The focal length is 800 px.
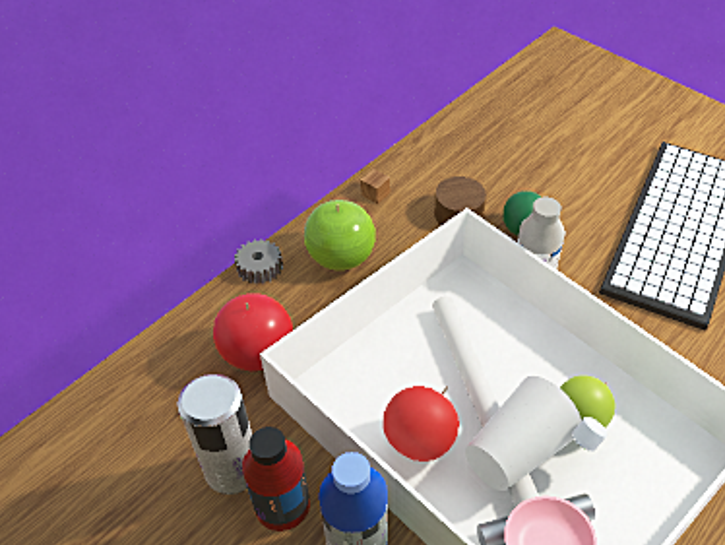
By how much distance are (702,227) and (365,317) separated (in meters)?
0.446

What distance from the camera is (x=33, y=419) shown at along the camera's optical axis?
845mm

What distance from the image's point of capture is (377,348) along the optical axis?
0.887 m

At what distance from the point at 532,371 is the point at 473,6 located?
2.221 meters

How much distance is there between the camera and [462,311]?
919 millimetres

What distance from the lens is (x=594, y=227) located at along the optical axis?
100.8cm

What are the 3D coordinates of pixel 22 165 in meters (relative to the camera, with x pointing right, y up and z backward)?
(-0.908, 0.282, -2.300)

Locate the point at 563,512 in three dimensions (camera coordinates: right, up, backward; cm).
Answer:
(18.5, -22.2, -71.3)

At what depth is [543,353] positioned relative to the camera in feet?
2.869

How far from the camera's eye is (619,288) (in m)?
0.921

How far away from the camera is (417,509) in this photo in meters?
0.702

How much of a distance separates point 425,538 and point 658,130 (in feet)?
2.329

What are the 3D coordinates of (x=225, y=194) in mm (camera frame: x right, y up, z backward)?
(-357, 203, -2208)

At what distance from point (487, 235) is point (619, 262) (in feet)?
0.562

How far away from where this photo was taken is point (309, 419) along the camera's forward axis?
31.34 inches

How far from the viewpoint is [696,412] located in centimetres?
79.7

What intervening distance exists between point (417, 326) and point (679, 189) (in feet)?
1.360
